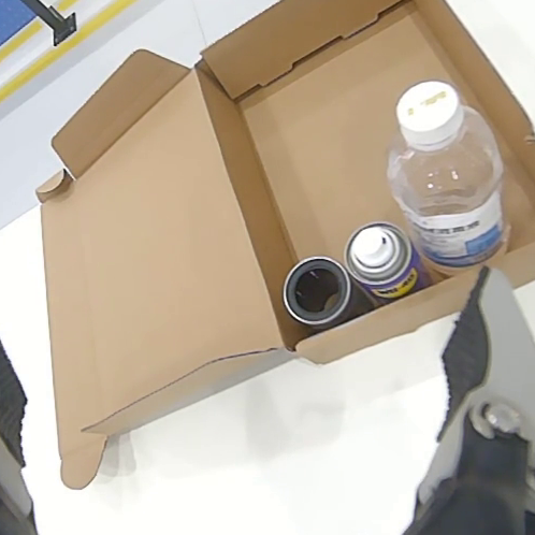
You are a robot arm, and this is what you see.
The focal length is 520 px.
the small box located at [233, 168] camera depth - 18 in
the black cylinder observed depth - 15 in
